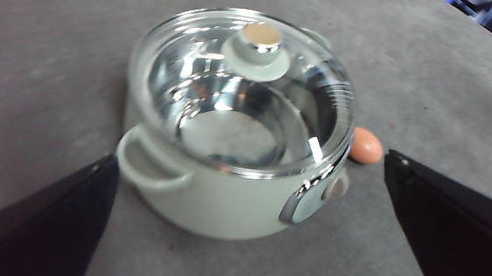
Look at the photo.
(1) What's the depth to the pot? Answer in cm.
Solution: 48.8
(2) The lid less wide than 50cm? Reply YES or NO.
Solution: YES
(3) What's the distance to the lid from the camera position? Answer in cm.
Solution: 52.6
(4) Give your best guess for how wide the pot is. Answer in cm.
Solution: 22.2
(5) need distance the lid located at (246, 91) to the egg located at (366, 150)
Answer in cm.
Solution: 17.7
